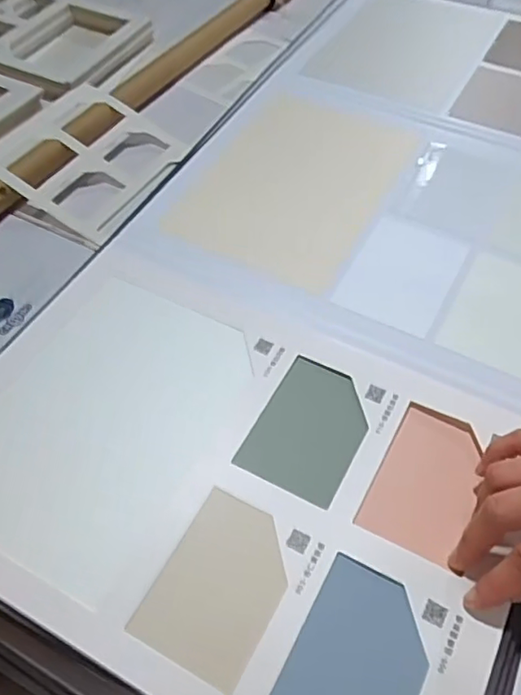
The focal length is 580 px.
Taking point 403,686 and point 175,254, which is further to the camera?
point 175,254

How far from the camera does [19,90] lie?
1.00 m

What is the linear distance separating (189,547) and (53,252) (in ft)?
1.90

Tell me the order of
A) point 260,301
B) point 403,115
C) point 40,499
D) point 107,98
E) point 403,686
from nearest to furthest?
point 403,686 → point 40,499 → point 260,301 → point 403,115 → point 107,98

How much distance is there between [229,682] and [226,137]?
0.47 m

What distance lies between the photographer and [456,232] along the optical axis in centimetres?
50.5

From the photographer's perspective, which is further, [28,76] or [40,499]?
[28,76]

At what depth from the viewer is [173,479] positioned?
0.37 metres

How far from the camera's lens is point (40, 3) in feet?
3.92

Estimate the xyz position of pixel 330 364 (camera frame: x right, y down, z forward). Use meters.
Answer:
(0.051, 0.013, 0.426)

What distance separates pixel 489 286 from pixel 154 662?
0.37 metres

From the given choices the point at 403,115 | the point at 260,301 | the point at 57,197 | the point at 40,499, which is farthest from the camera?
the point at 57,197

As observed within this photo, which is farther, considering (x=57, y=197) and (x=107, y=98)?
(x=107, y=98)

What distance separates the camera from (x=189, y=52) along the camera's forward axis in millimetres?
1138

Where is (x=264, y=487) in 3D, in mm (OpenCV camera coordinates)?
(3, 90, 367)

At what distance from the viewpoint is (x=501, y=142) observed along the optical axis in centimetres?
58.0

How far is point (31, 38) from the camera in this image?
1.12 metres

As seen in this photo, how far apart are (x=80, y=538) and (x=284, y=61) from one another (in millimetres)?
560

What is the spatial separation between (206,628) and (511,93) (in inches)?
24.67

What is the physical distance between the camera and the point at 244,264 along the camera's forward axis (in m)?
0.50

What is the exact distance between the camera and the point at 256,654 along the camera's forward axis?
0.31m

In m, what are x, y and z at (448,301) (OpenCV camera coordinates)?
(0.146, -0.035, 0.460)

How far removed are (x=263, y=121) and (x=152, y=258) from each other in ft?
0.67
